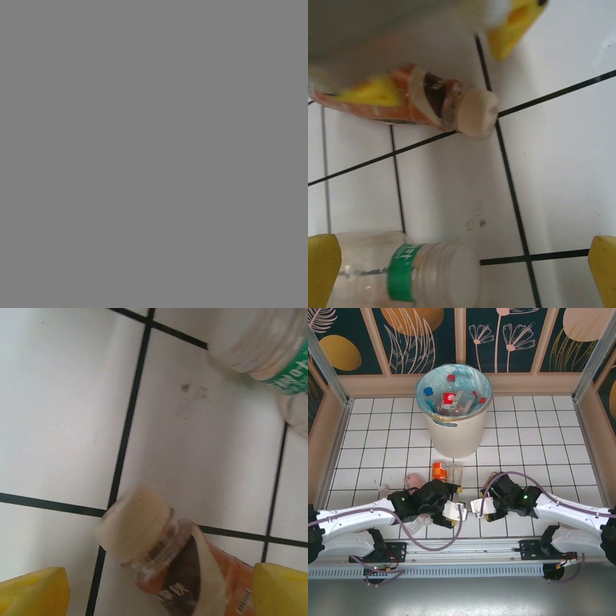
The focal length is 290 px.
how much do i slide the jaws over and up or down so they're lined up on the cream cap seen at (133, 523)

Left: 0.4 inches, up: 0.2 inches.

How much farther forward along the approach axis is the cream cap seen at (133, 523) than the fingertips?

0.9 inches.

